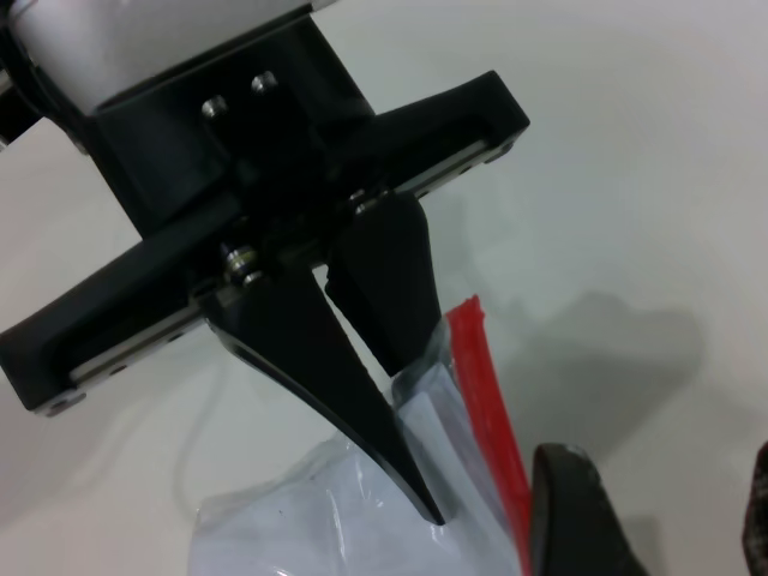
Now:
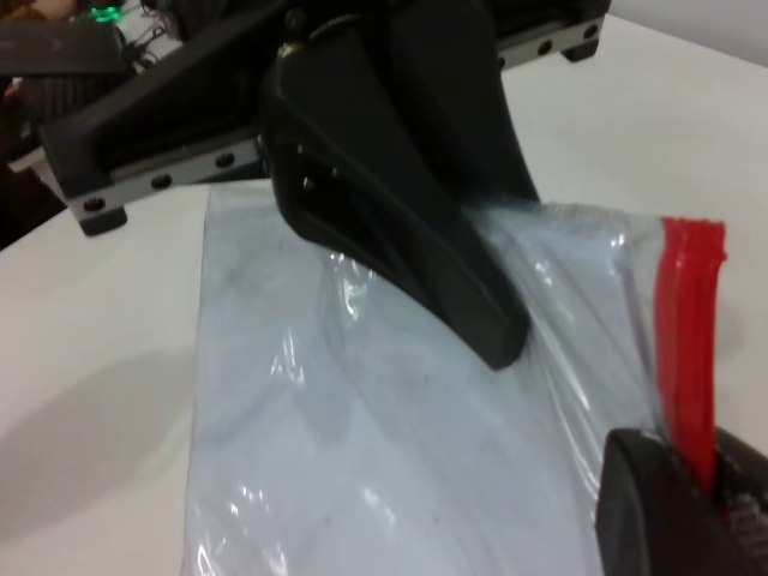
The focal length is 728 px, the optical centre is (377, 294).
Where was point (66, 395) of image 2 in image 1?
hidden
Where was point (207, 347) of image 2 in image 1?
hidden
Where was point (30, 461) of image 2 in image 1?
out of view
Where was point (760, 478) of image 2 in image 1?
on the gripper
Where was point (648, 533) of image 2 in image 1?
on the gripper
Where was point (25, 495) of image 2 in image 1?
out of view
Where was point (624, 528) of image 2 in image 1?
on the gripper
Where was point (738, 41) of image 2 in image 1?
out of view
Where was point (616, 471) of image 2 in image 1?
on the gripper
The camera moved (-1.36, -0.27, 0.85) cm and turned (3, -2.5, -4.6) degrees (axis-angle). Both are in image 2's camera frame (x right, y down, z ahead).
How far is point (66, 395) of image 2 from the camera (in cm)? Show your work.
In image 1: hidden, so can't triangulate
Estimated depth ≈ 45.7 cm
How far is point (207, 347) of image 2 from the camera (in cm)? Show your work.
In image 1: hidden, so can't triangulate
Estimated depth ≈ 41.2 cm
